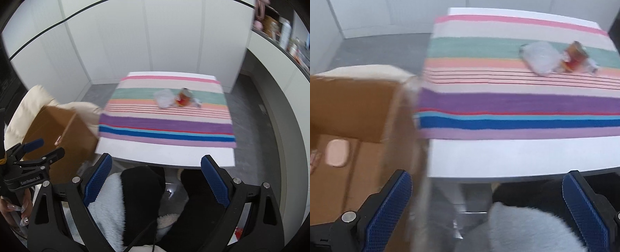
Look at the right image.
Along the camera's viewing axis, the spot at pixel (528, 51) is 18.6 in out.
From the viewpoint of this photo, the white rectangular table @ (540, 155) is 15.4 in away.
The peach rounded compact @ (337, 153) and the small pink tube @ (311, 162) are 3.3 in apart.
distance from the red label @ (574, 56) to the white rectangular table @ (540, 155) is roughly 10.2 in
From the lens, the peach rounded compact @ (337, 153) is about 16.1 in away.
